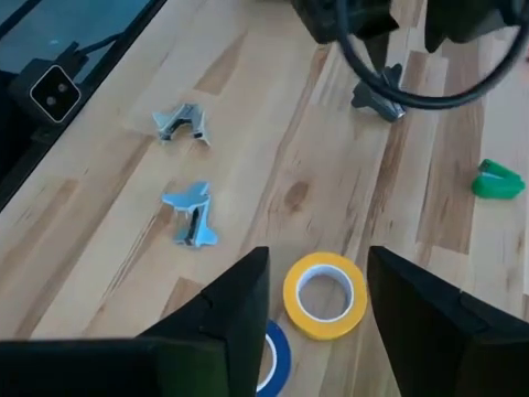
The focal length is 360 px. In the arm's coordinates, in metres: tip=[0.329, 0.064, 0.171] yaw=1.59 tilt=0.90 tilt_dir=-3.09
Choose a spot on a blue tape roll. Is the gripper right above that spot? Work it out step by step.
Blue tape roll: at (279, 368)
Where the gripper would land: (312, 349)
Error right in the image: about -0.022 m
Error up in the image: about -0.016 m
Image right, in the arm's axes = (cos(yaw), sin(yaw)) = (cos(1.59), sin(1.59)) = (-0.019, 1.000)
Image up, in the arm's axes = (-sin(yaw), cos(yaw)) = (-1.000, -0.019)
Move = error right * image right + error up * image up = -0.022 * (-0.019, 1.000) + (-0.016) * (-1.000, -0.019) = (0.016, -0.022) m
Target = tip + move = (0.329, 0.064) + (0.016, -0.022) = (0.345, 0.042) m
Distance to move = sqrt(0.016^2 + (-0.022)^2) = 0.027 m
Lined up (within 0.02 m)? 0.027 >= 0.02, so no
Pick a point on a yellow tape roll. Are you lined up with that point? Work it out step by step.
Yellow tape roll: at (323, 264)
Where the gripper would land: (312, 349)
Error right in the image: about 0.009 m
Error up in the image: about 0.057 m
Image right, in the arm's axes = (cos(yaw), sin(yaw)) = (cos(1.59), sin(1.59)) = (-0.019, 1.000)
Image up, in the arm's axes = (-sin(yaw), cos(yaw)) = (-1.000, -0.019)
Move = error right * image right + error up * image up = 0.009 * (-0.019, 1.000) + 0.057 * (-1.000, -0.019) = (-0.057, 0.008) m
Target = tip + move = (0.329, 0.064) + (-0.057, 0.008) = (0.272, 0.072) m
Distance to move = sqrt((-0.057)^2 + 0.008^2) = 0.058 m
Lined up (within 0.02 m)? 0.058 >= 0.02, so no
